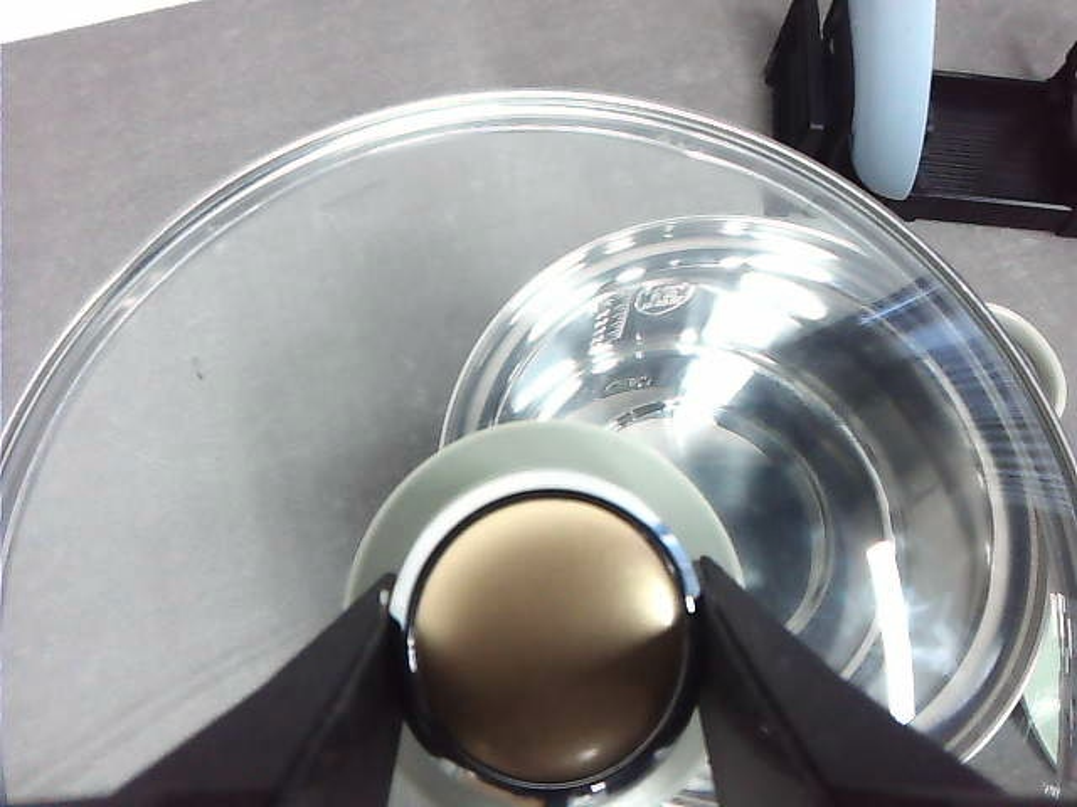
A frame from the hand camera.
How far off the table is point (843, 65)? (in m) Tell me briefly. Relative to the table, the height of point (843, 65) is 0.088 metres.
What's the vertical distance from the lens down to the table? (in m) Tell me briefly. The camera is 0.422 metres above the table.
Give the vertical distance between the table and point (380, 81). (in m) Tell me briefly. Relative to the table, the height of point (380, 81) is 0.000 metres.
